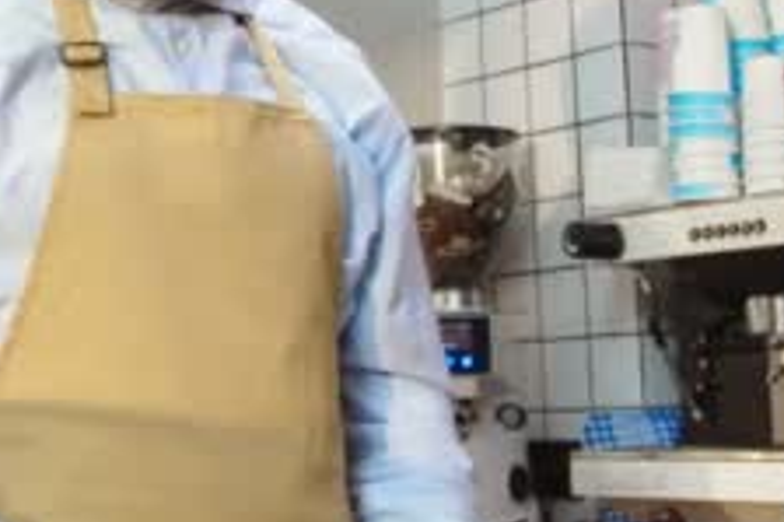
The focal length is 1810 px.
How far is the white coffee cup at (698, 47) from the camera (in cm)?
285.2
